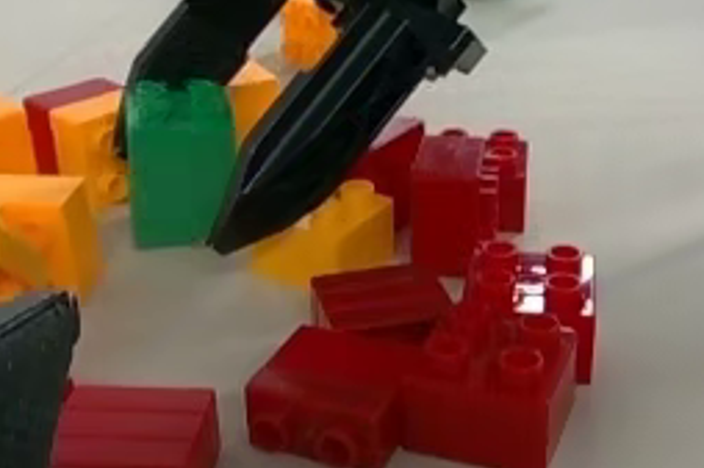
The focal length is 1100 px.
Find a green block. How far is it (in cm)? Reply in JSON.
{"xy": [181, 126], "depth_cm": 31.2}
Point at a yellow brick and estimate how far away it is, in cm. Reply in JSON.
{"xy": [347, 236], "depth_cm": 29.5}
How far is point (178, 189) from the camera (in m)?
0.32
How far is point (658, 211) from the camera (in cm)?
35.8
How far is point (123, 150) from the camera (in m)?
0.34
